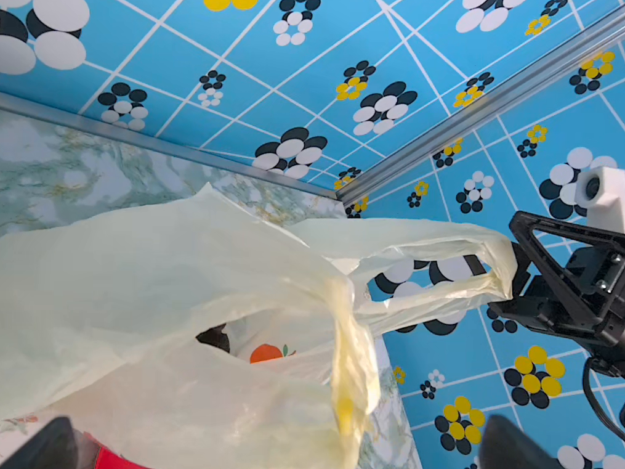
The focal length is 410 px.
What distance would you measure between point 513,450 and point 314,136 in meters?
0.725

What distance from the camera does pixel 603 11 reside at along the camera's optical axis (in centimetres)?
69.1

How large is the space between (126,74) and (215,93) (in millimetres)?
131

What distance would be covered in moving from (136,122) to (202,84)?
12.0cm

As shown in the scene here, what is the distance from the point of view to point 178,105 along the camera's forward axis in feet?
1.958

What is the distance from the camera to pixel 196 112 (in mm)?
623

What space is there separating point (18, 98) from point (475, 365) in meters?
0.850

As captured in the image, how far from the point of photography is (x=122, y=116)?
1.903ft

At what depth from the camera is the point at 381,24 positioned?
0.580m

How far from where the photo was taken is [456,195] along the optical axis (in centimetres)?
86.9

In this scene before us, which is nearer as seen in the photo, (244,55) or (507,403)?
(244,55)

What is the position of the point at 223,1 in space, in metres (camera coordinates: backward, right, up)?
(-0.469, -0.107, 0.262)

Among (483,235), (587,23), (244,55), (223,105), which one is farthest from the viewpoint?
(587,23)

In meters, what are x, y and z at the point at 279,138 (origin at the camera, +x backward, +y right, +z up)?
(-0.750, -0.062, 0.168)

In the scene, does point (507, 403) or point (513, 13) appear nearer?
point (513, 13)

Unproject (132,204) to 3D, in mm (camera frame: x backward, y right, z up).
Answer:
(-545, -249, 41)

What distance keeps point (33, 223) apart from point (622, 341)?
560 mm

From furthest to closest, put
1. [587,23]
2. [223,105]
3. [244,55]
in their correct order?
1. [587,23]
2. [223,105]
3. [244,55]

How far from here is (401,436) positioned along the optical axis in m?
0.809

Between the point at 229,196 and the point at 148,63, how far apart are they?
25.1cm

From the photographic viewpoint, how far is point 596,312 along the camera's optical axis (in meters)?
0.327

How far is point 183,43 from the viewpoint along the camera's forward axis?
50.4 centimetres

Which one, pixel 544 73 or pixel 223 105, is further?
pixel 544 73
